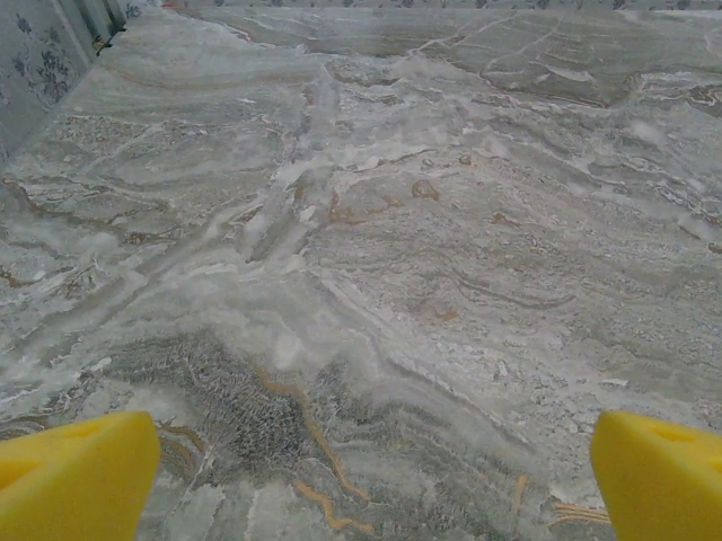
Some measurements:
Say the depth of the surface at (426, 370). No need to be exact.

7 in.

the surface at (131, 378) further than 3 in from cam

Yes.

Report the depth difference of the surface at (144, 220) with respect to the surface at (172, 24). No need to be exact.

-5 in.

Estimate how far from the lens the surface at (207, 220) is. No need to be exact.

9 in.

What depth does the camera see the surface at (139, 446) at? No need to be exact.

3 in.

